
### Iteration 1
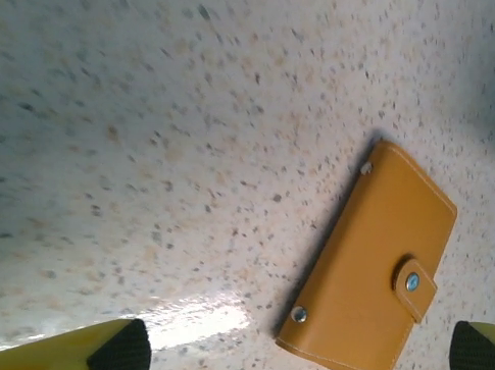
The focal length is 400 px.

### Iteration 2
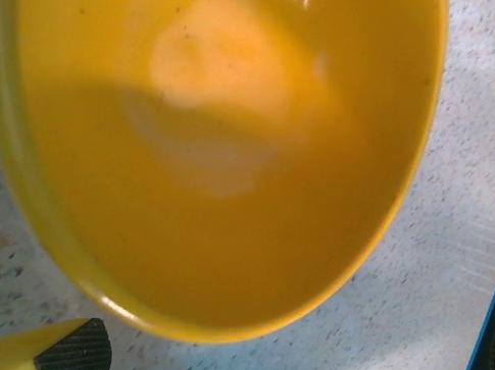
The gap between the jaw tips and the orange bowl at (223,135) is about 68 mm.
